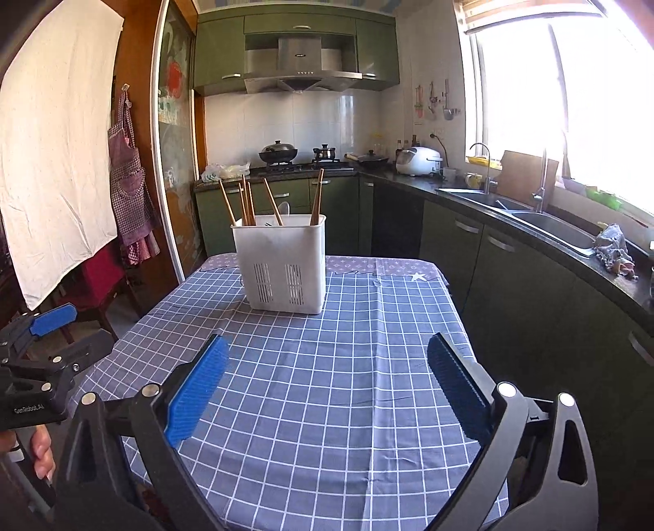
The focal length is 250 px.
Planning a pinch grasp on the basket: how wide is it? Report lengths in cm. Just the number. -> 14.2
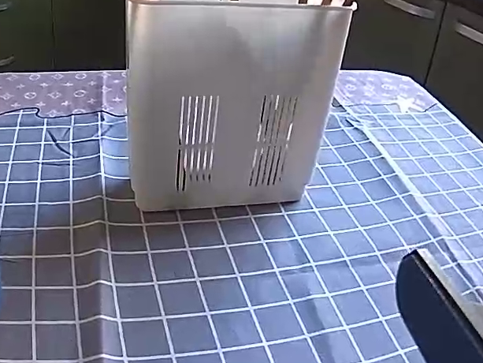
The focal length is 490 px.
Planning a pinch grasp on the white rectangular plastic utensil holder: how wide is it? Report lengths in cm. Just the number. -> 13.7
